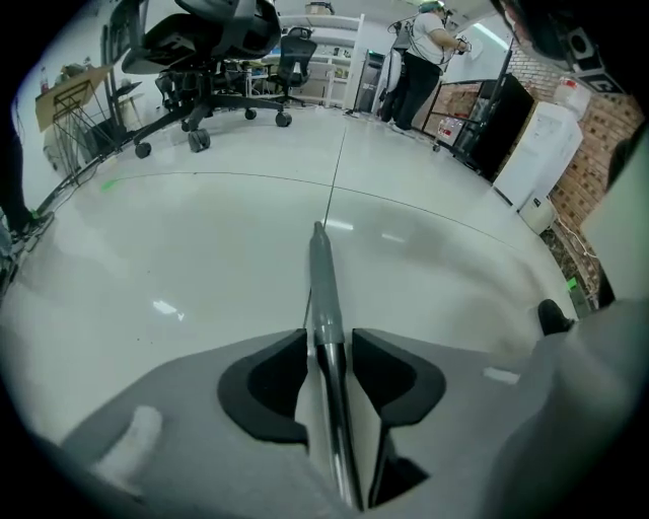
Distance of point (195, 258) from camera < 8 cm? No.
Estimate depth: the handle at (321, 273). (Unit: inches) Estimated at 4.9 in.
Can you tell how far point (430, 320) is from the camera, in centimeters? Roughly 12.4 cm from the viewpoint.
